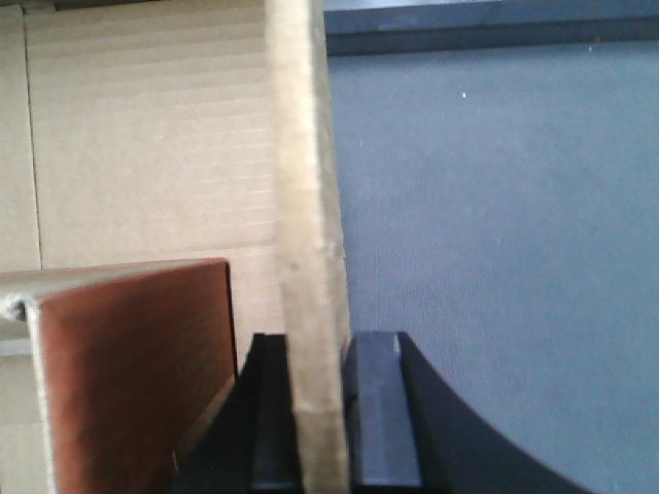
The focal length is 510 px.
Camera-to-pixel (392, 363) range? 9.5 cm
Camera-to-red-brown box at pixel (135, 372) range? 12.8 cm
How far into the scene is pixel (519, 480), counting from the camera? 6.3 cm
